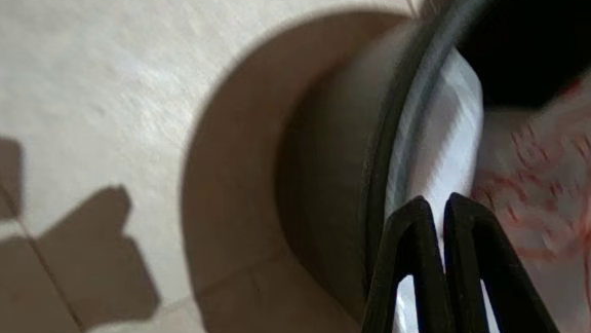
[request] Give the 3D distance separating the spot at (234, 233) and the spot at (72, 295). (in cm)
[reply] 11.5 cm.
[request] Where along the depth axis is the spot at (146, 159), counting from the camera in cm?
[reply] 46.8 cm.
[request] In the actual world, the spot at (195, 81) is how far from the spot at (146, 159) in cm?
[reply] 6.3 cm.
